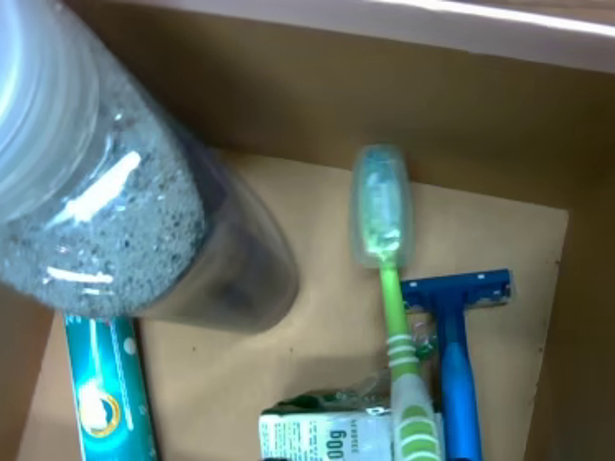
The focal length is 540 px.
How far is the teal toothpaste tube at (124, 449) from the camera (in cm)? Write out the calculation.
Real span ≈ 2.4 cm
Edges: (83, 455), (157, 446)
Apparent span = sqrt((157 - 83)^2 + (455 - 446)^2) = 75 px
Distance from the camera = focal length * real span / apparent span = 540 * 2.4 / 75 = 17.3 cm
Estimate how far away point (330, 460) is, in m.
0.160
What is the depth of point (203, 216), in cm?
10.8
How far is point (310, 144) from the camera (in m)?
0.178
